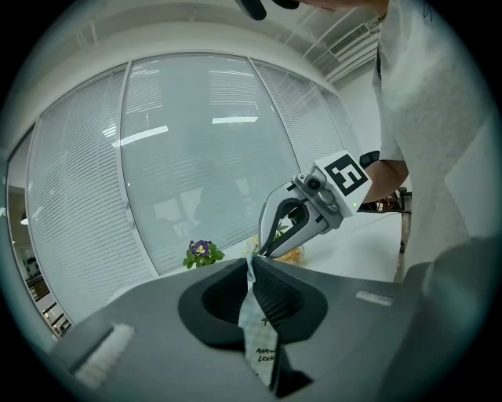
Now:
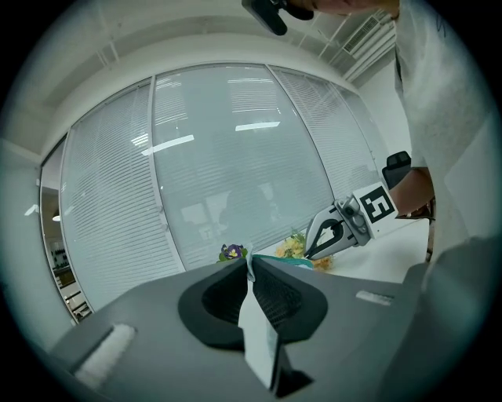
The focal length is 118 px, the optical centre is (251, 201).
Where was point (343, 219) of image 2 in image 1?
moved
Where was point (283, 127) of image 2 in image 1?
[260, 123]
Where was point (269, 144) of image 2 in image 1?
[245, 139]
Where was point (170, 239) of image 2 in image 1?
[137, 237]
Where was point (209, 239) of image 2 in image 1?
[181, 237]
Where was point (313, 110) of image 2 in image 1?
[292, 108]
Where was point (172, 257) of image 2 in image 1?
[142, 257]
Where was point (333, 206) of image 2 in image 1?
moved
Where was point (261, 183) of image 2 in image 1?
[236, 178]
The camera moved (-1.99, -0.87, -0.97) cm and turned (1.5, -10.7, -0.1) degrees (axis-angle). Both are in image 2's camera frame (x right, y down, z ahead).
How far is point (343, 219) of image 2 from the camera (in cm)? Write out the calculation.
Match in image 1: it moved, so can't triangulate
Depth by eye ≈ 20.0 cm
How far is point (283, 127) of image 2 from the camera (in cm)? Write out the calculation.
Match in image 1: (260, 123)
Lens distortion: too large to triangulate
Depth by eye ≈ 73.9 cm
